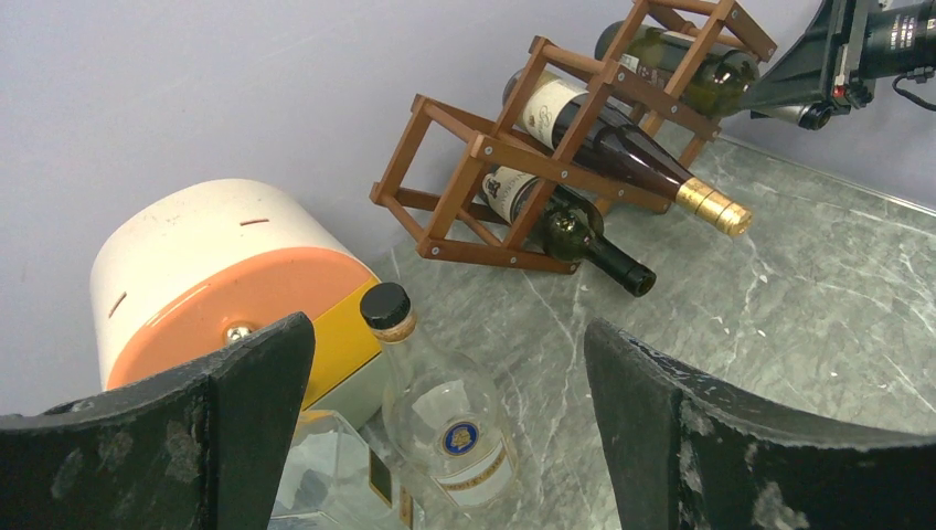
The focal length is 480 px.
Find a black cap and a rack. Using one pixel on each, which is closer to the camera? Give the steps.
Black cap: at (384, 303), depth ~ 27.4 cm
Rack: at (501, 146), depth ~ 41.9 cm
Compare the depths: 27.4 < 41.9
Closer: black cap
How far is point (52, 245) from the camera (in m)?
0.459
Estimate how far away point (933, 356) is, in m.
0.428
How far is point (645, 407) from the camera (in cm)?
10.0
